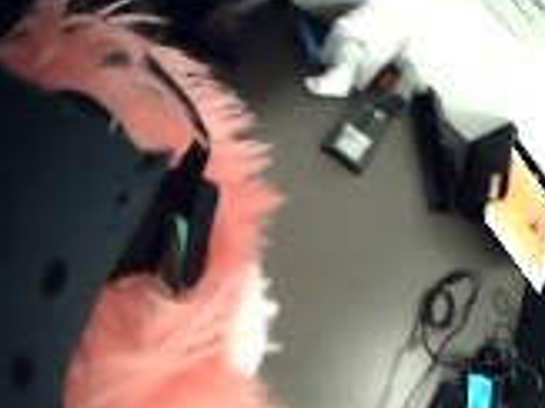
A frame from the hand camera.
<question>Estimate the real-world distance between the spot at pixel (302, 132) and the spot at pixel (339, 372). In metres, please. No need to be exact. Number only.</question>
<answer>0.43</answer>
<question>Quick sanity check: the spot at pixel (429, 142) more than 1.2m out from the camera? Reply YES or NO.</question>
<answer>NO.</answer>
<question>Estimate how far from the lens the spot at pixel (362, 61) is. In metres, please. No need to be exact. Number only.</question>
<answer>0.43</answer>
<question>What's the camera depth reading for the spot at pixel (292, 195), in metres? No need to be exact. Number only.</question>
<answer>0.43</answer>
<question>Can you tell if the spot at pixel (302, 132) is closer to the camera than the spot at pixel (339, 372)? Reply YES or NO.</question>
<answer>NO.</answer>
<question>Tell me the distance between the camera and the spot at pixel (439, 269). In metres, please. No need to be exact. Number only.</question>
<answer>0.43</answer>
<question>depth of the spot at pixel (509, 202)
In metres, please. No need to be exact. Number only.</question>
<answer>0.39</answer>
